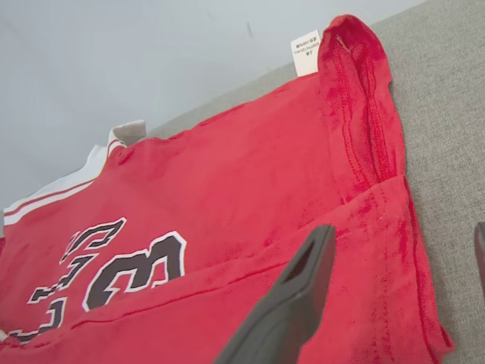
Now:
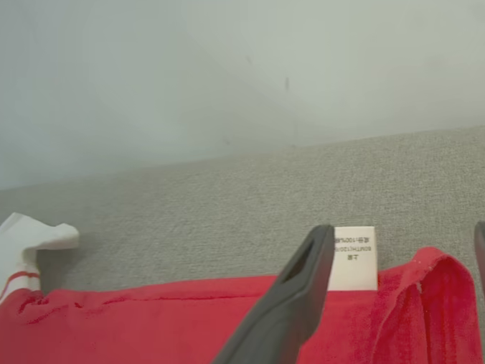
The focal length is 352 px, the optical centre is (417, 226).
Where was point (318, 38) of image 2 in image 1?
out of view
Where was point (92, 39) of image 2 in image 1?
[72, 32]
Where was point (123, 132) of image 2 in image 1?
[123, 115]
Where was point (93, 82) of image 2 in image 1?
[85, 73]
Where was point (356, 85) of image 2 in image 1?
[306, 10]
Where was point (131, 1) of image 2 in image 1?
out of view
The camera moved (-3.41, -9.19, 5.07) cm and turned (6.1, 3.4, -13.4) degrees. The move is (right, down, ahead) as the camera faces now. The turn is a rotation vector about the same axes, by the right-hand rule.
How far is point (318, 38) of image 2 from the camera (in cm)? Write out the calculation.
Same point in image 1: out of view, so can't triangulate
Estimated depth ~ 38.8 cm
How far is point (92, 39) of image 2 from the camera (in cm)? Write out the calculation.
Same point in image 1: (72, 32)
Lens distortion: too large to triangulate
Estimated depth ~ 39.1 cm
